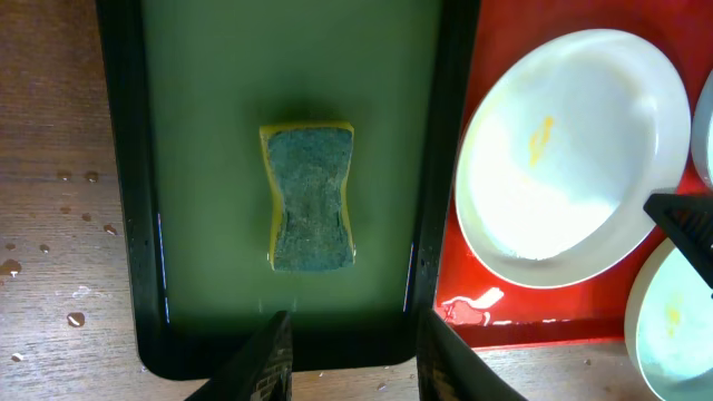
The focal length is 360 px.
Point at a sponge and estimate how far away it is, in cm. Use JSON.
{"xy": [305, 148], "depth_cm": 21.1}
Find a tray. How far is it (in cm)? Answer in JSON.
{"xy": [504, 315], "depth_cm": 31.0}
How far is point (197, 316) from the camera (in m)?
0.256
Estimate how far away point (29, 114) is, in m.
0.204
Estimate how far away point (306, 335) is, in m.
0.274
